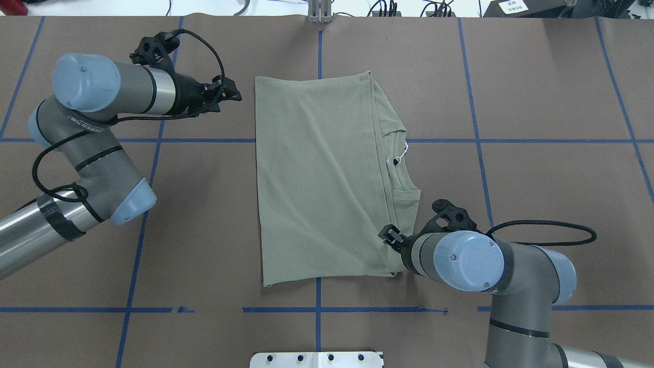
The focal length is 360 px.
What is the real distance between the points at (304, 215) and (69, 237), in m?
0.44
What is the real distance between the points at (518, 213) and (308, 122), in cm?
54.5
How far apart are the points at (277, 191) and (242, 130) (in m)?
0.20
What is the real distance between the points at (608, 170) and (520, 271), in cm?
61.4
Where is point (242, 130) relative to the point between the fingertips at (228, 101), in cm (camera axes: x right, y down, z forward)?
-0.2, 4.2, 13.4
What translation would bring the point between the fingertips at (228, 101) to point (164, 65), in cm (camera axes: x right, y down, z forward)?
-7.1, -2.9, -14.7
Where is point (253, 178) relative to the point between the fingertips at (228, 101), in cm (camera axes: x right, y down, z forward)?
3.4, 16.5, 9.1
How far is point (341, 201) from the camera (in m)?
0.83
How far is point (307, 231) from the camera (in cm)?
78.9
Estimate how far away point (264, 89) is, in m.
0.93
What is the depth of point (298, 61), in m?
0.98
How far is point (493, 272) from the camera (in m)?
0.45
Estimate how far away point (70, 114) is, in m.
0.51
